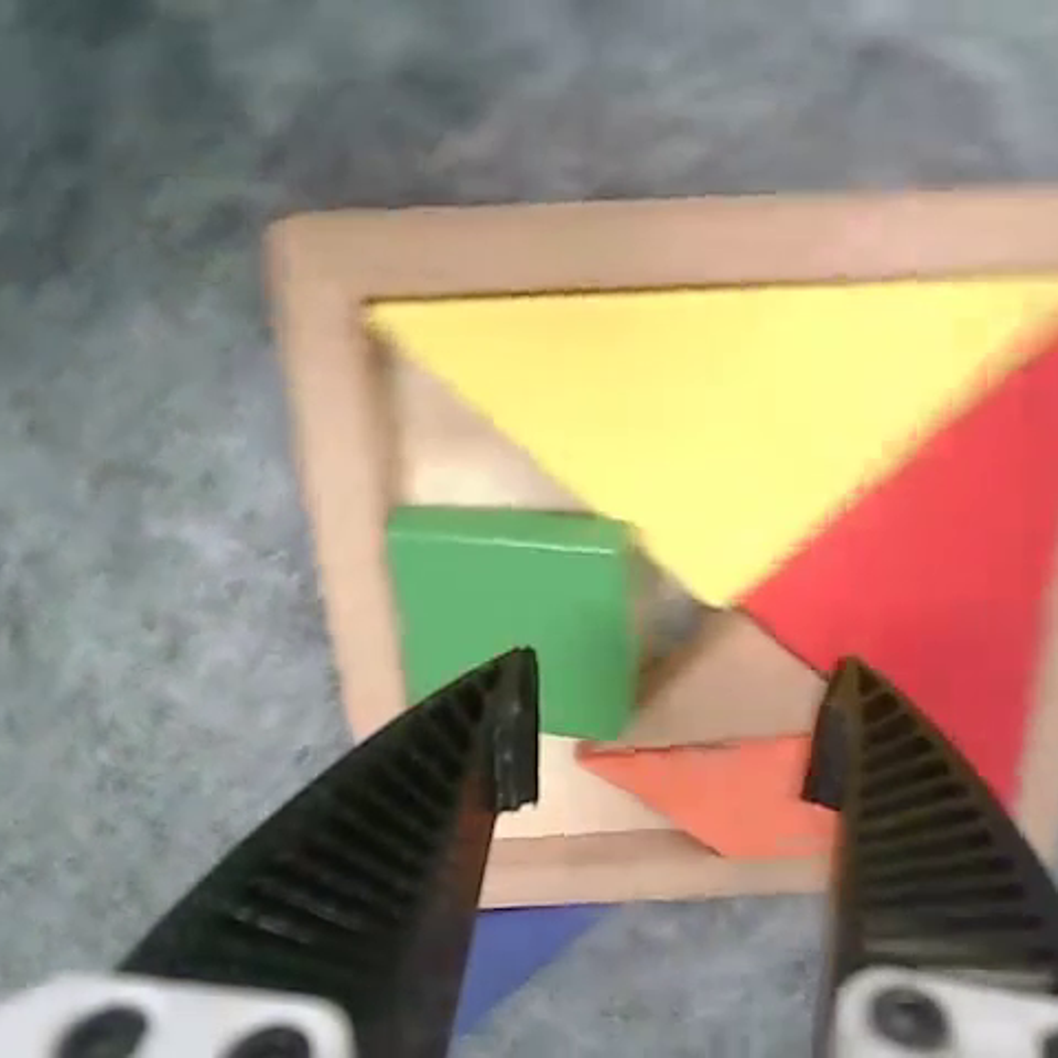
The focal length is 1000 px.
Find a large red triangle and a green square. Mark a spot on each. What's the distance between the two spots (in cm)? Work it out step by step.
Large red triangle: at (975, 574), depth ≈ 15.9 cm
Green square: at (508, 607), depth ≈ 15.6 cm
Offset across the image ≈ 7.4 cm
Depth offset = 15.9 - 15.6 = 0.3 cm
Total distance = √(offset across the image² + depth offset²) = √(7.4² + 0.3²) = 7.4 cm
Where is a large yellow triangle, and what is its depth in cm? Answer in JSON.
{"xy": [710, 406], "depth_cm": 14.4}
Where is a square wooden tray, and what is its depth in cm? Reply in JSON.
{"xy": [316, 441], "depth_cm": 14.4}
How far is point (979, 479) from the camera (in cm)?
15.2
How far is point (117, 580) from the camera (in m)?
0.16
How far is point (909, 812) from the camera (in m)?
0.10
